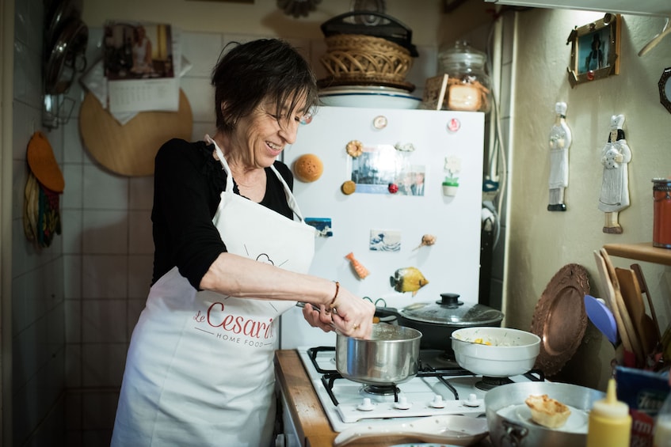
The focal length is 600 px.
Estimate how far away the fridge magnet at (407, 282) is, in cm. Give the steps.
Opposite edges: (389, 281), (428, 281)
Physical size ~ 12.0 cm
Size in the image = 428 - 389 = 39 px
Depth = focal length * physical size / size in the image = 600 * 12.0 / 39 = 184.6 cm
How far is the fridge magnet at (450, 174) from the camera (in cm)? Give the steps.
Opposite edges: (453, 156), (449, 197)
Physical size ~ 12.9 cm
Size in the image = sqrt((453 - 449)**2 + (197 - 156)**2) = 41 px
Depth = focal length * physical size / size in the image = 600 * 12.9 / 41 = 188.8 cm
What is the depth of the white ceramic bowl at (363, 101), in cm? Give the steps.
Opposite edges: (319, 99), (420, 101)
Physical size ~ 32.0 cm
Size in the image = sqrt((420 - 319)**2 + (101 - 99)**2) = 101 px
Depth = focal length * physical size / size in the image = 600 * 32.0 / 101 = 190.1 cm
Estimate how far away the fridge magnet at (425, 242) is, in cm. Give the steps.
Opposite edges: (414, 248), (434, 244)
Physical size ~ 6.5 cm
Size in the image = sqrt((434 - 414)**2 + (248 - 244)**2) = 20 px
Depth = focal length * physical size / size in the image = 600 * 6.5 / 20 = 195.0 cm
